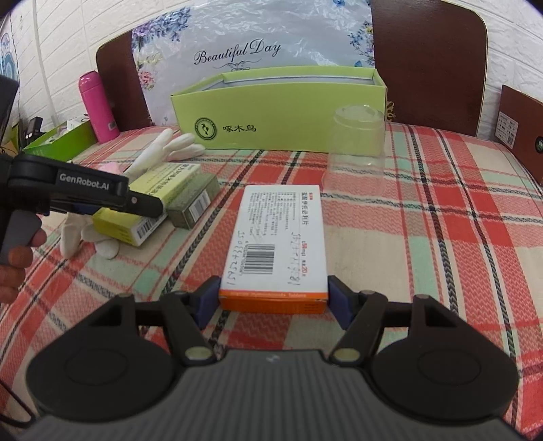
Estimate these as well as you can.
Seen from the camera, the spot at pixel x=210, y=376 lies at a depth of 1.9 inches.
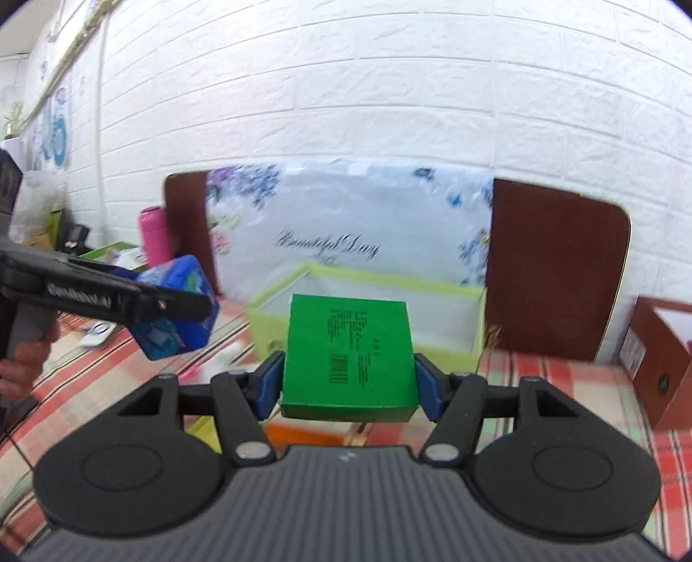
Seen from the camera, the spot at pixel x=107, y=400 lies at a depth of 12.7 inches.
